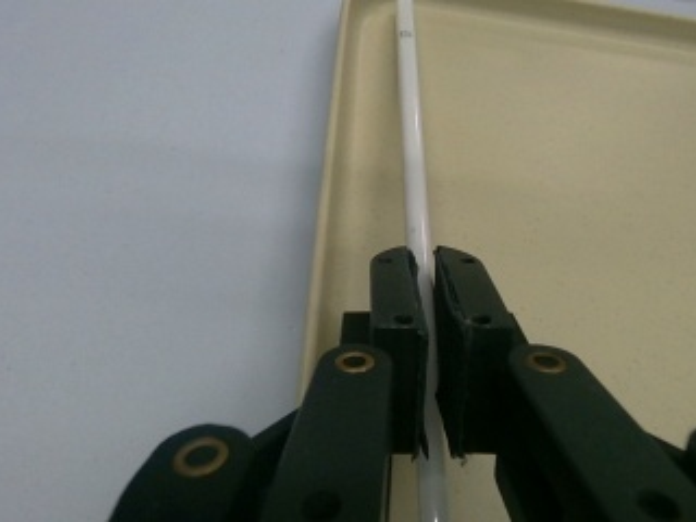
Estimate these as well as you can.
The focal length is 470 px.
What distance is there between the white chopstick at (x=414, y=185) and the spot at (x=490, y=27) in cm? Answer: 11.6 centimeters.
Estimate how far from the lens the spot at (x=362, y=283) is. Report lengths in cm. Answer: 13.0 centimeters.
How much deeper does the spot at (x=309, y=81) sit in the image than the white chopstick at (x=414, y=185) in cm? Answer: 4.0 centimeters.
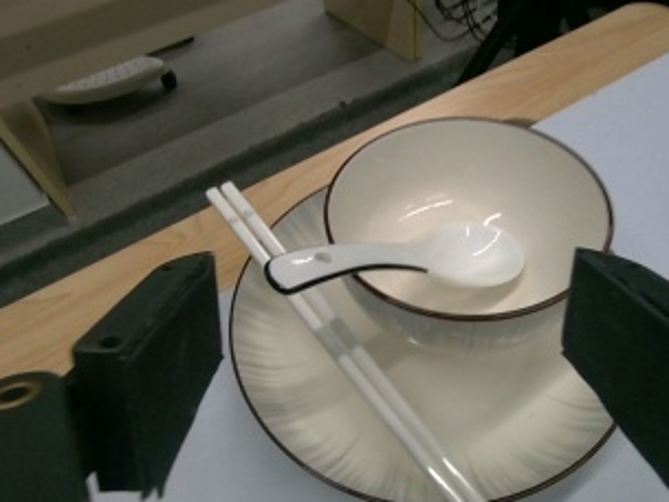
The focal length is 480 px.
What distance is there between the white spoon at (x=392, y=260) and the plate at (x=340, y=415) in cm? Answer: 7.4 centimeters.
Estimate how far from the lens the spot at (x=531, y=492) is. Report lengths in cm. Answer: 16.0 centimeters.
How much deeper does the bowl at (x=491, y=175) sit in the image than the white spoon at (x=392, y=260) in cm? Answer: 4.2 centimeters.
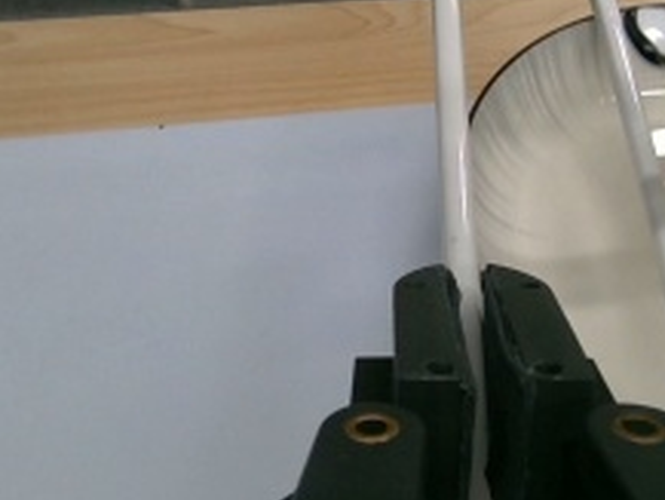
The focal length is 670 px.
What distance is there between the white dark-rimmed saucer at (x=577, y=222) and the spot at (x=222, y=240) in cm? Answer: 11.0 centimeters.
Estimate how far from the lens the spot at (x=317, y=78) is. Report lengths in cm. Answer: 28.7 centimeters.
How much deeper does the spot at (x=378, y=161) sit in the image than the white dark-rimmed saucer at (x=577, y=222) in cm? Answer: 3.0 centimeters.
